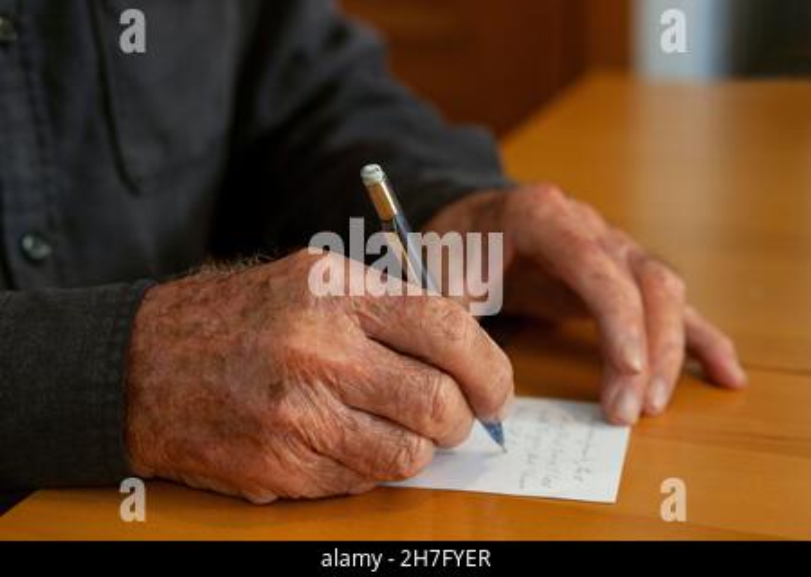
### How broad is the pen located at (404, 247), in mm? Digits only.
9

